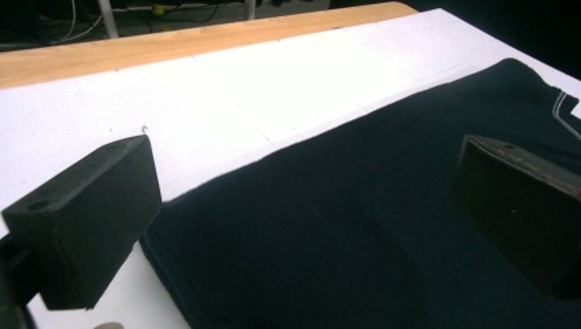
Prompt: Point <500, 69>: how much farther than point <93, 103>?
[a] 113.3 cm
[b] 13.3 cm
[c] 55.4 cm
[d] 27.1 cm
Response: b

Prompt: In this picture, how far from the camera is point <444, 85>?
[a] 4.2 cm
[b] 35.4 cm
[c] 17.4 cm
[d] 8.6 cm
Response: b

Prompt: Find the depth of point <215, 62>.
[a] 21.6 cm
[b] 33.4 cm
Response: b

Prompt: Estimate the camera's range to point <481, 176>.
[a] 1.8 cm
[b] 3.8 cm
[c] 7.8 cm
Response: c

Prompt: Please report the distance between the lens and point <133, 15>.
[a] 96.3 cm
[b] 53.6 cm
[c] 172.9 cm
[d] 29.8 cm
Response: c

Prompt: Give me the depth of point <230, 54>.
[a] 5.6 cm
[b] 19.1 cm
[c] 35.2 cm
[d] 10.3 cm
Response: c

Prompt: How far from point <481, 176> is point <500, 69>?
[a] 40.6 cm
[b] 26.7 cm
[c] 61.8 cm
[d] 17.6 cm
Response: a

